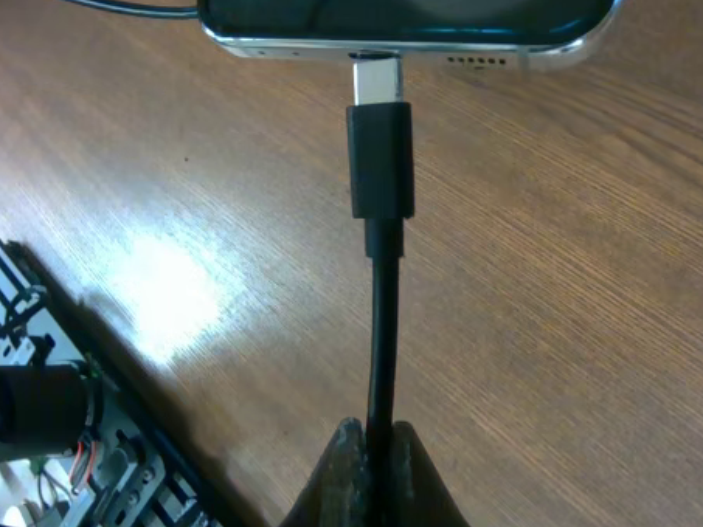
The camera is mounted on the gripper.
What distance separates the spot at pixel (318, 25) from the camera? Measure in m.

0.082 meters from the camera.

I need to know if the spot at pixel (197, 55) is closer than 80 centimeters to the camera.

yep

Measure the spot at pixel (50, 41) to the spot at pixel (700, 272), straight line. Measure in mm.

Roughly 614 millimeters.

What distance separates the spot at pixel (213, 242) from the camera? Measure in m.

Close to 0.391 meters.

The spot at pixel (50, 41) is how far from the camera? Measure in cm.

Estimated at 53.4 centimeters.

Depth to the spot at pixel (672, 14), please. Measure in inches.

The spot at pixel (672, 14) sits about 10.7 inches away.

